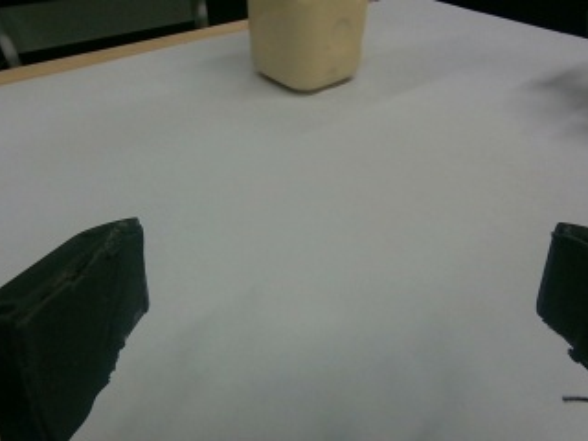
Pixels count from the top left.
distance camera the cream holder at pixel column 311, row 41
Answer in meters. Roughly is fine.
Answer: around 0.32m
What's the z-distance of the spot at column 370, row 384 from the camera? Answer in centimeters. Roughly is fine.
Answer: around 16cm
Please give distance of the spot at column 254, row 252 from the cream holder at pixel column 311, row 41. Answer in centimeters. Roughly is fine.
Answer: around 20cm
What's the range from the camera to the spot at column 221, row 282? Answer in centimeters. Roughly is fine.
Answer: around 20cm
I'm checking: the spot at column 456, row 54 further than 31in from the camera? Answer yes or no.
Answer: no
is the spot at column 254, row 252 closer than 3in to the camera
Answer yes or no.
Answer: no
